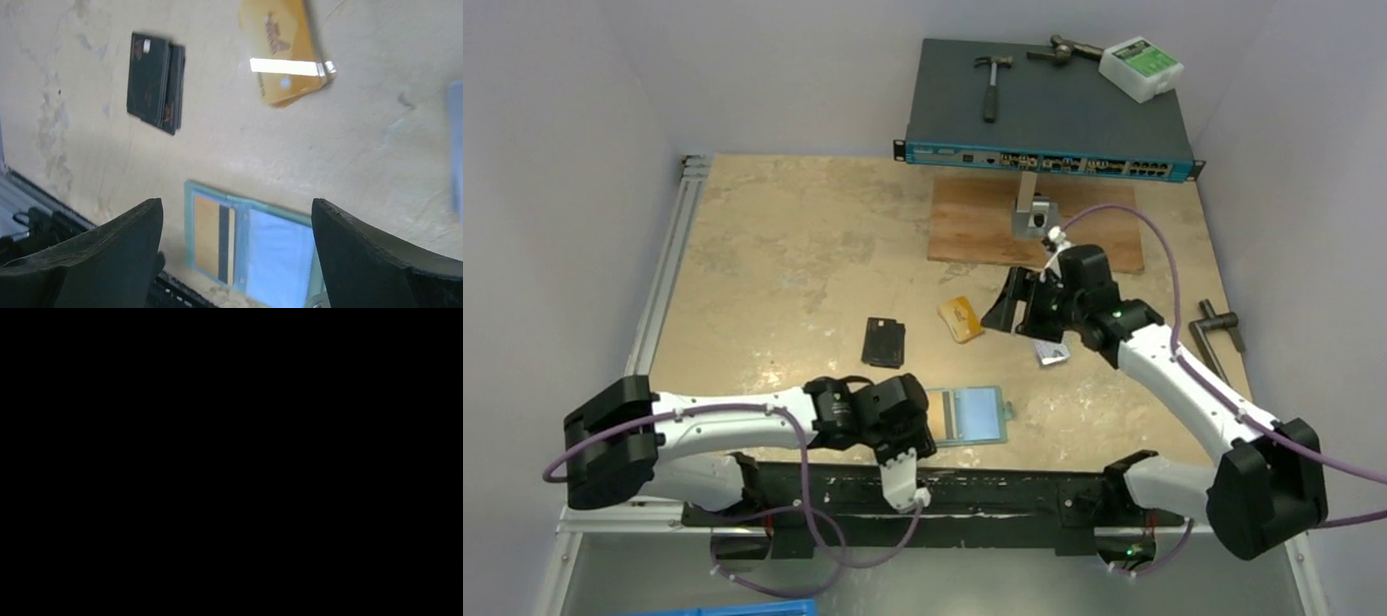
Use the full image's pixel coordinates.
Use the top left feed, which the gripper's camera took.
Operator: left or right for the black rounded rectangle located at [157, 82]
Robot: Left
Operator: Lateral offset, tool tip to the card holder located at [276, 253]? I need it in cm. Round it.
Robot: Right: 3 centimetres
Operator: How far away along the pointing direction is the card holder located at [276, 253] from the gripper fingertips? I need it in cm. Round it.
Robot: 5 centimetres
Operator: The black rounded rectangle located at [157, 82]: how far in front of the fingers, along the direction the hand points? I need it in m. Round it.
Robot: 0.20 metres
